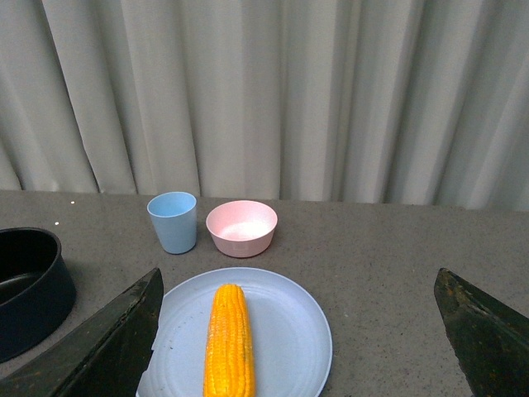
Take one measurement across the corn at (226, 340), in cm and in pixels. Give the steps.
Real size ≈ 4.7 cm
Edges: (207, 340), (251, 340)
Size in the image = 251 - 207 = 44 px
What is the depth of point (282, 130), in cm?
65.8
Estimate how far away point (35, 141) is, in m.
0.675
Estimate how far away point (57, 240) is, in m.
0.443
